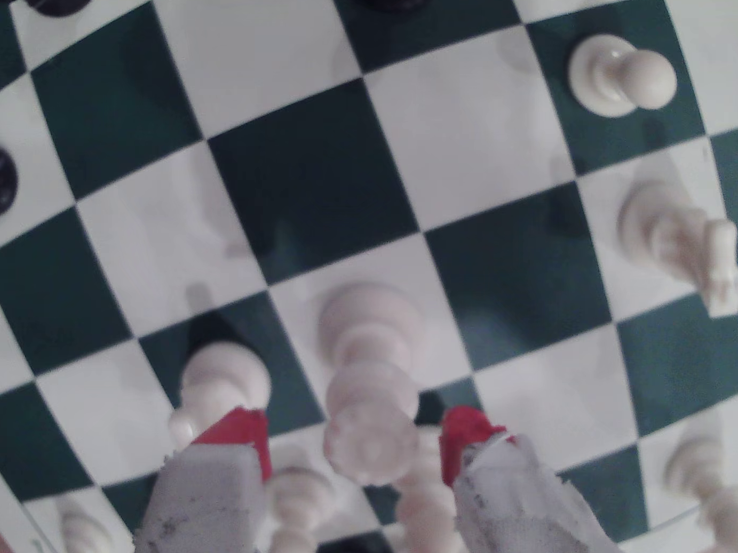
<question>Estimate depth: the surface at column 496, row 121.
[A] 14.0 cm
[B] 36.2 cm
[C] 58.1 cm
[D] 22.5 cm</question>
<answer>A</answer>
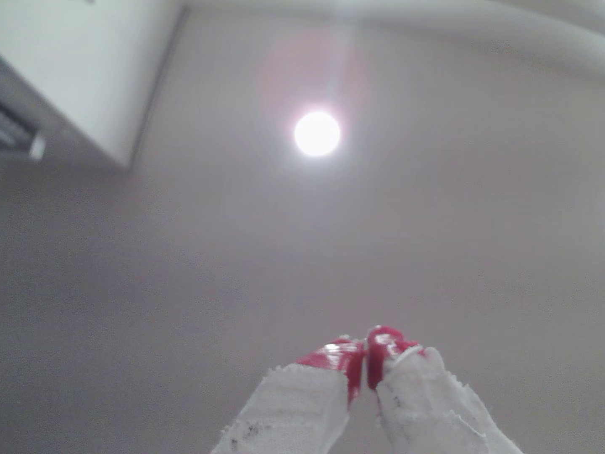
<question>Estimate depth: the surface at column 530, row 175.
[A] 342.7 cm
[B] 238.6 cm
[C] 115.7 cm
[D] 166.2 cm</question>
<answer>C</answer>
